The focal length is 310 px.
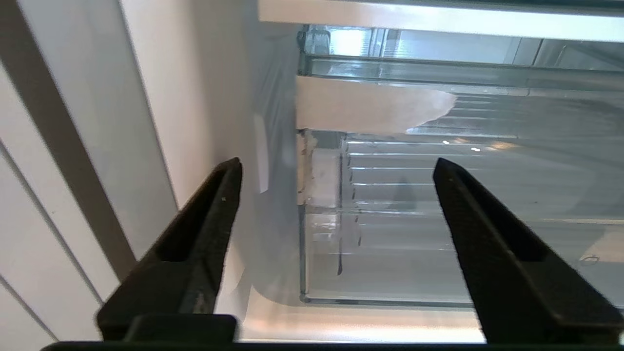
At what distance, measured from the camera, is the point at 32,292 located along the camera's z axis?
0.589ft

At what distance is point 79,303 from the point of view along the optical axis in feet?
0.613

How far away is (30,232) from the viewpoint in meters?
0.152

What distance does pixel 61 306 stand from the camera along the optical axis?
18.8 cm
